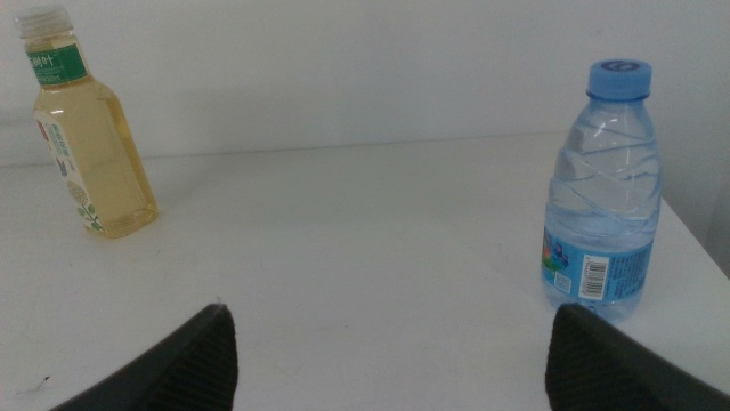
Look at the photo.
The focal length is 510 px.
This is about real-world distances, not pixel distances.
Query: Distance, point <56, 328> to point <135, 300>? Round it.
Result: 6 centimetres
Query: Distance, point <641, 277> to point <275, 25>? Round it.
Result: 44 centimetres
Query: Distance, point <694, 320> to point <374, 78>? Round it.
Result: 40 centimetres
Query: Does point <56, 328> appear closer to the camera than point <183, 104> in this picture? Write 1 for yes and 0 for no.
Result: 1
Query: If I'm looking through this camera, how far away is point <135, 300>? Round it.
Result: 41 centimetres
